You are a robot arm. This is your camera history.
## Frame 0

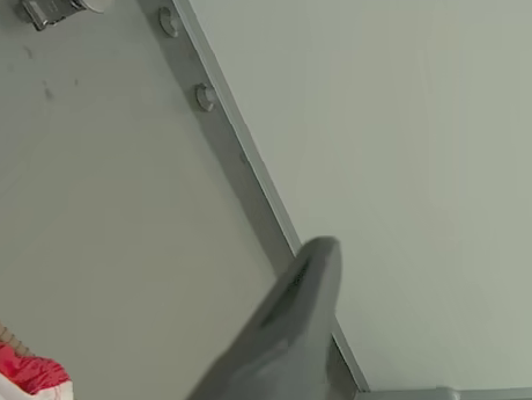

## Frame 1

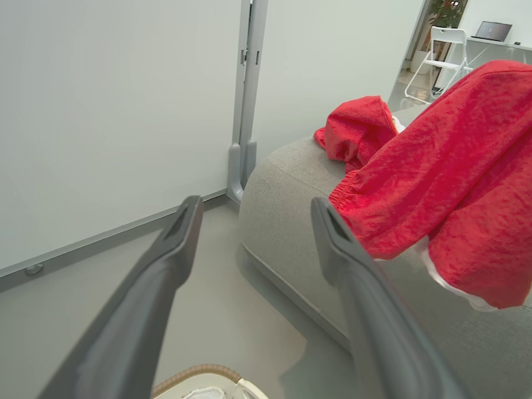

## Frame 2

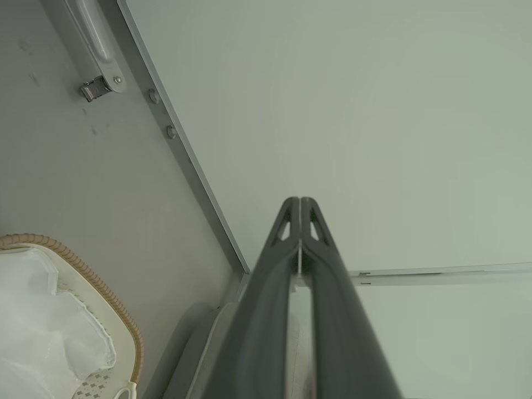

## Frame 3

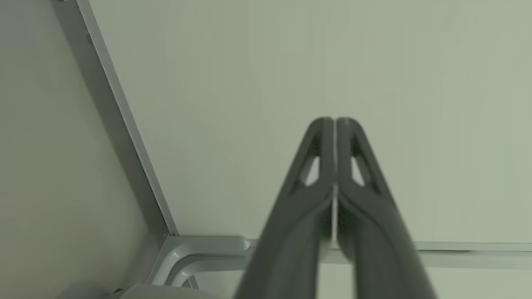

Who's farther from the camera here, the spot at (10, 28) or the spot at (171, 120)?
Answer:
The spot at (171, 120).
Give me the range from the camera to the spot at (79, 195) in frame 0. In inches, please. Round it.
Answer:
~26 inches.
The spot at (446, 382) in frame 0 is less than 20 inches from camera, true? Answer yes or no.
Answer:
No.
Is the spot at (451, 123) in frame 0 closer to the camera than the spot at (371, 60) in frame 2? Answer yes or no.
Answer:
No.
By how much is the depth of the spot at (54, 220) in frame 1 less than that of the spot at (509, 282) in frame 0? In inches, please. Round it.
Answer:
7 inches.
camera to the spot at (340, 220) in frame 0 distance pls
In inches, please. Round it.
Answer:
~32 inches.
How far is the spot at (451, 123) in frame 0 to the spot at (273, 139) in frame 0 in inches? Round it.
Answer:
~9 inches.
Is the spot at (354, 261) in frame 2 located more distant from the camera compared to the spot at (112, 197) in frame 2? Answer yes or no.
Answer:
Yes.
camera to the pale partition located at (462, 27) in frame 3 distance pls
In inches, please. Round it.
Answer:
~23 inches.
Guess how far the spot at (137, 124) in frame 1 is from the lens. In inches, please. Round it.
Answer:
~23 inches.
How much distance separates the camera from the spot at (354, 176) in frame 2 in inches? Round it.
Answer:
~27 inches.
